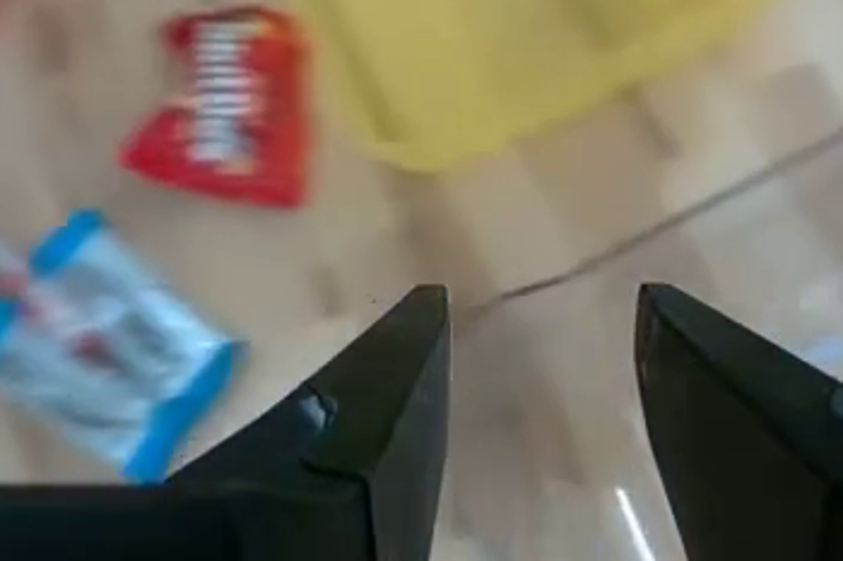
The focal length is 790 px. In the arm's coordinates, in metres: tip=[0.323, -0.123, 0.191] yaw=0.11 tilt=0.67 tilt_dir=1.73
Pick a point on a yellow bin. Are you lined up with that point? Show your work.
Yellow bin: pixel (494, 8)
Going straight down, the gripper lands at: (533, 399)
Gap right in the picture ≈ -0.014 m
Gap up in the picture ≈ 0.161 m
Picture right, in the arm's axes = (cos(yaw), sin(yaw)) = (cos(0.11), sin(0.11)) = (0.994, 0.110)
Picture up, in the arm's axes = (-sin(yaw), cos(yaw)) = (-0.110, 0.994)
Move = gap right × picture right + gap up × picture up = -0.014 × (0.994, 0.110) + 0.161 × (-0.110, 0.994) = (-0.032, 0.158) m
New position = tip + move = (0.323, -0.123) + (-0.032, 0.158) = (0.291, 0.035) m
Length of the move = √((-0.032)² + 0.158²) = 0.161 m
Lined up (within 0.02 m)? 0.161 ≥ 0.02, so no
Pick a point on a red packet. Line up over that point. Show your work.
Red packet: pixel (220, 145)
Going straight down, the gripper lands at: (533, 399)
Gap right in the picture ≈ -0.120 m
Gap up in the picture ≈ 0.094 m
Picture right, in the arm's axes = (cos(yaw), sin(yaw)) = (cos(0.11), sin(0.11)) = (0.994, 0.110)
Picture up, in the arm's axes = (-sin(yaw), cos(yaw)) = (-0.110, 0.994)
Move = gap right × picture right + gap up × picture up = -0.120 × (0.994, 0.110) + 0.094 × (-0.110, 0.994) = (-0.130, 0.080) m
New position = tip + move = (0.323, -0.123) + (-0.130, 0.080) = (0.193, -0.043) m
Length of the move = √((-0.130)² + 0.080²) = 0.153 m
Lined up before moving (within 0.02 m)? 0.153 ≥ 0.02, so no
